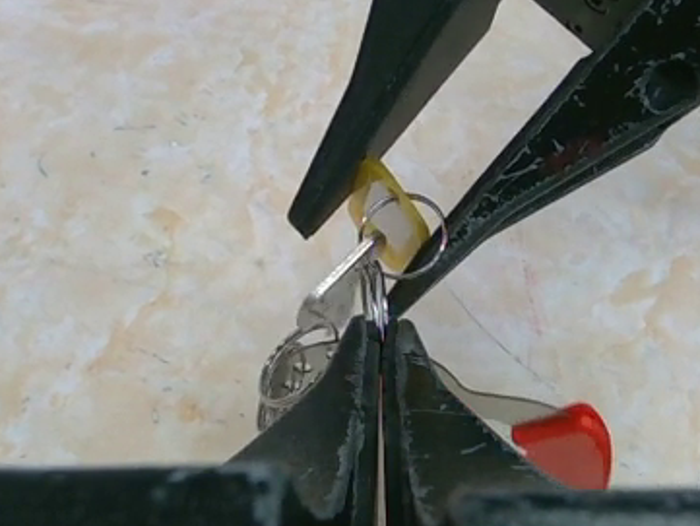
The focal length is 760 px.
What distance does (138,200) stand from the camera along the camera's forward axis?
40.5 centimetres

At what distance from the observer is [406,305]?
6.41 inches

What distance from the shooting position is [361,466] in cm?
8.3

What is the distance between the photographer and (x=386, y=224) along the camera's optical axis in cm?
15.6

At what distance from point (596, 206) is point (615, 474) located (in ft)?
0.487

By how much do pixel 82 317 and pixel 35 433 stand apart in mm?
59

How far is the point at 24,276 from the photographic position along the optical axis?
0.374m

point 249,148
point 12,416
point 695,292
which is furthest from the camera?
point 249,148

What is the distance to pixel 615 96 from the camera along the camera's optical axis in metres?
0.120

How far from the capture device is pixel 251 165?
1.374 feet

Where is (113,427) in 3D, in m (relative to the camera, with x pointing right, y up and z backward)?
(-0.099, -0.069, -0.323)

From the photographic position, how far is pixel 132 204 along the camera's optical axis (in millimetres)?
403

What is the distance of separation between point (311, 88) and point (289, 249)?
0.127 metres

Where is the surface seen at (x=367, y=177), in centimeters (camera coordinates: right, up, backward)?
(0.4, 1.7, -15.5)

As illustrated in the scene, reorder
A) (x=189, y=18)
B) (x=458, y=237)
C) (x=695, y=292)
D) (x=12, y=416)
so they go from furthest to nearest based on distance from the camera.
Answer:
1. (x=189, y=18)
2. (x=695, y=292)
3. (x=12, y=416)
4. (x=458, y=237)

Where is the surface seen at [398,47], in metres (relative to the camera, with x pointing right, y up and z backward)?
(0.009, 0.039, -0.136)

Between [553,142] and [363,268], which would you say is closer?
[553,142]

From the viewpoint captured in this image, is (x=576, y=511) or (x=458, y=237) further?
(x=458, y=237)

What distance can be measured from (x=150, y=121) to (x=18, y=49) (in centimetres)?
12.2

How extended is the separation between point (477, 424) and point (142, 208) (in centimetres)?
33.4

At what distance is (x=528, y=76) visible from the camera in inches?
18.24

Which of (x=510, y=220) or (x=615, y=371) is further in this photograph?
(x=615, y=371)

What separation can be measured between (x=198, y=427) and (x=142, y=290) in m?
0.080
